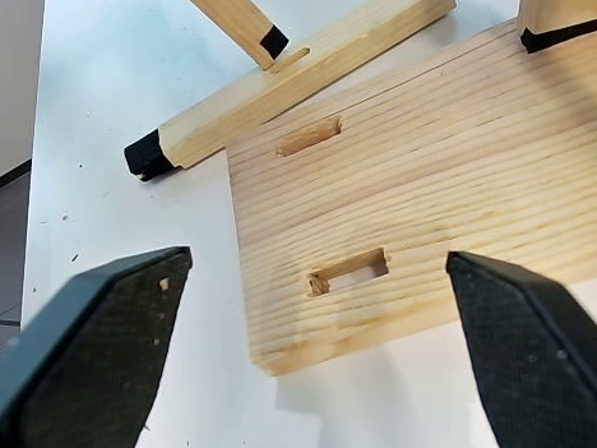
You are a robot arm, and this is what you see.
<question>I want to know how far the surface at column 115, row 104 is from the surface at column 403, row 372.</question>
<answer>Around 31.1 centimetres.</answer>
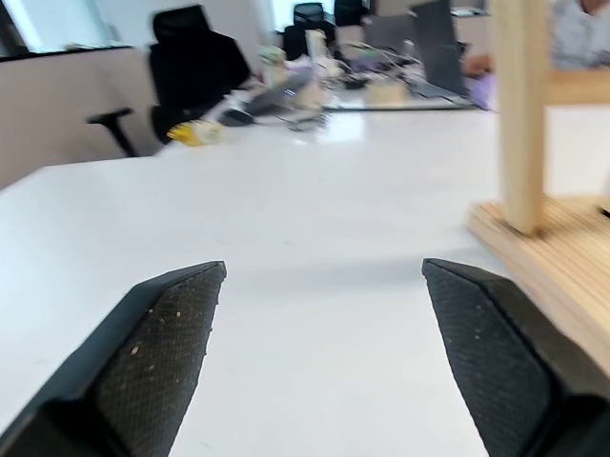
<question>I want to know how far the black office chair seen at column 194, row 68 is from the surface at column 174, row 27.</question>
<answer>Around 18.3 centimetres.</answer>
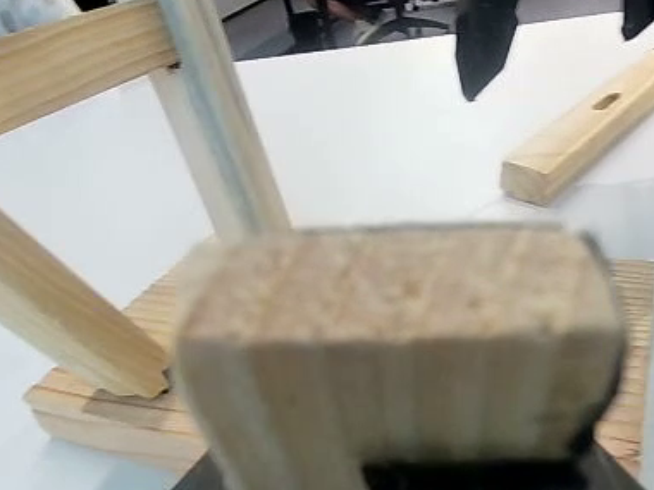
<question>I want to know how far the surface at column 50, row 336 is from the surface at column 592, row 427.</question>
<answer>Around 18.8 centimetres.</answer>
